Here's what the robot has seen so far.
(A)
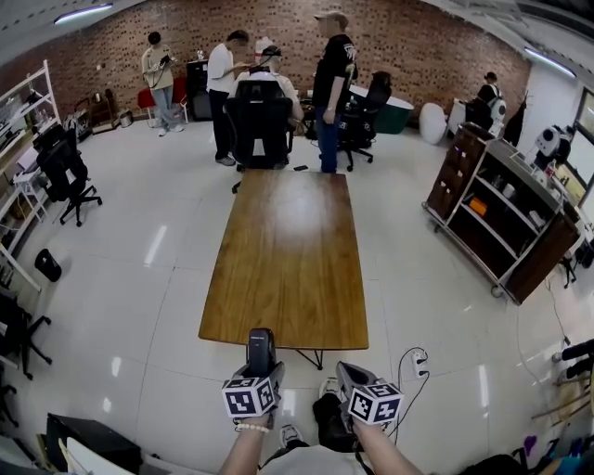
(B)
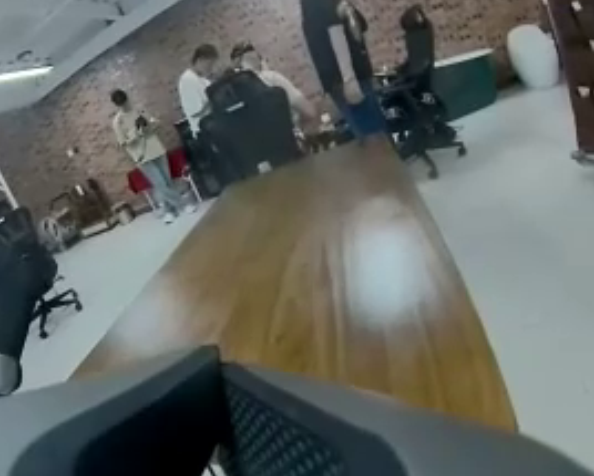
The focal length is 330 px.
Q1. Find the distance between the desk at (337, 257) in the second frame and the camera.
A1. 20.9 in

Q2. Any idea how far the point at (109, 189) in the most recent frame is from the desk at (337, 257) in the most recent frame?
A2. 194.6 in

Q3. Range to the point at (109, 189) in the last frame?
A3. 176.4 in

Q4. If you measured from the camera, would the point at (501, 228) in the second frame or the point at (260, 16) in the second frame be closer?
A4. the point at (501, 228) in the second frame

